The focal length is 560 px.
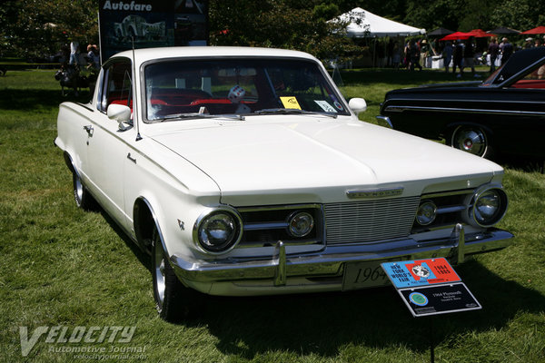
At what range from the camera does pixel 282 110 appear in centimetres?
418

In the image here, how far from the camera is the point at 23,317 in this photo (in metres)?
3.34

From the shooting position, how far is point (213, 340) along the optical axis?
3.09 m

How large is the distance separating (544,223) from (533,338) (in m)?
2.27

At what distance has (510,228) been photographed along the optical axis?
4977 millimetres

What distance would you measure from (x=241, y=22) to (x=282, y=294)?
1353 centimetres

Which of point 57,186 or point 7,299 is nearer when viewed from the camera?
point 7,299

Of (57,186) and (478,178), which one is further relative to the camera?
(57,186)

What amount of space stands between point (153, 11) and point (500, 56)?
2069cm

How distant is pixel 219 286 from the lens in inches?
109

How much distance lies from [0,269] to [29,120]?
8160 millimetres

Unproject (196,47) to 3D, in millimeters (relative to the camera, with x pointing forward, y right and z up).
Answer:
(4496, -613, 1083)

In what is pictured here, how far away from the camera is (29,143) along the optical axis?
8.81 meters

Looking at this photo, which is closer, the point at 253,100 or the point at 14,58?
the point at 253,100

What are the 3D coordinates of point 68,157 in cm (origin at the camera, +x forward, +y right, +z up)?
(546, -200, 24)

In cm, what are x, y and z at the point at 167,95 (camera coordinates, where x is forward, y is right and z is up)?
(397, -75, 61)

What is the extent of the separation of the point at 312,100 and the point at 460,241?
1.79 metres

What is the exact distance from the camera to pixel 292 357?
116 inches

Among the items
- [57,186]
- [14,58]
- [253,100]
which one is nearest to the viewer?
[253,100]

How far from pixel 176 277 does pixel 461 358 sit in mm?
1590

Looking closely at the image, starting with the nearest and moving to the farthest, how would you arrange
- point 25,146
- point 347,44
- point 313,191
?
1. point 313,191
2. point 25,146
3. point 347,44

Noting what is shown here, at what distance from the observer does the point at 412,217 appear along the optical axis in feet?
9.91

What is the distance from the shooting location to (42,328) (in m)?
3.21
